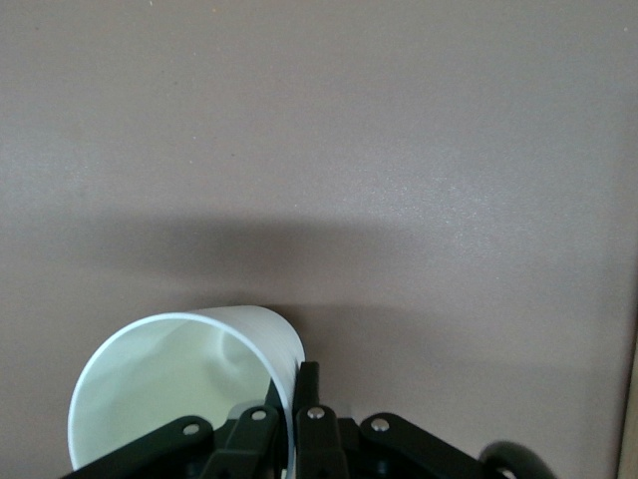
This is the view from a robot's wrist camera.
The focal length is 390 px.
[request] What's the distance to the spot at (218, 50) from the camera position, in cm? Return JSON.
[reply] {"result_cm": 19.9}
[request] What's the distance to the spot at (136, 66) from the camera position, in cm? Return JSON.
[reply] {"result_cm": 20.3}
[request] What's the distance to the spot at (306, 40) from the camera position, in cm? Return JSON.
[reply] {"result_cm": 19.5}
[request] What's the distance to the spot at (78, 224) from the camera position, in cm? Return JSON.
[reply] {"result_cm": 20.8}
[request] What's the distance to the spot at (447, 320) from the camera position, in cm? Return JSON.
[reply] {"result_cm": 19.4}
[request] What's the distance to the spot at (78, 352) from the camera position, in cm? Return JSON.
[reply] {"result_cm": 21.1}
